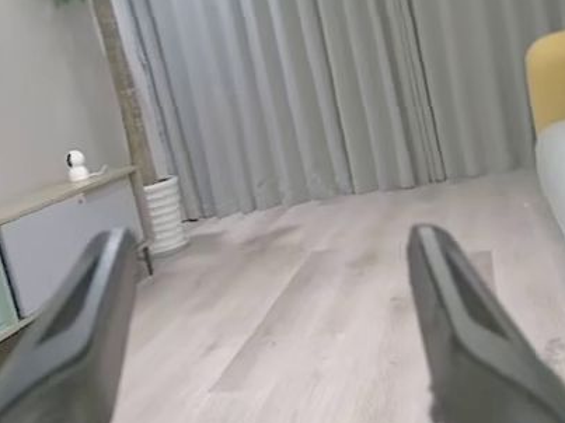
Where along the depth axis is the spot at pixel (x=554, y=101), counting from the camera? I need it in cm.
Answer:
The camera sees the spot at pixel (x=554, y=101) at a depth of 276.6 centimetres.
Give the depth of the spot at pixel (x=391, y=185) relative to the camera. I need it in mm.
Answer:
From where the picture was taken, the spot at pixel (x=391, y=185) is about 3914 millimetres away.
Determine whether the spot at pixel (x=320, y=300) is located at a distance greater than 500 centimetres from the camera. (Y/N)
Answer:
N
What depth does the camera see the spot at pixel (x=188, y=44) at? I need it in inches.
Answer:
The range from the camera to the spot at pixel (x=188, y=44) is 158.8 inches.
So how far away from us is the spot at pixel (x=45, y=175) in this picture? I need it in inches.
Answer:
The spot at pixel (x=45, y=175) sits 119.6 inches from the camera.
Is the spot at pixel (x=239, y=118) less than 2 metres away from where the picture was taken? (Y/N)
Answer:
N
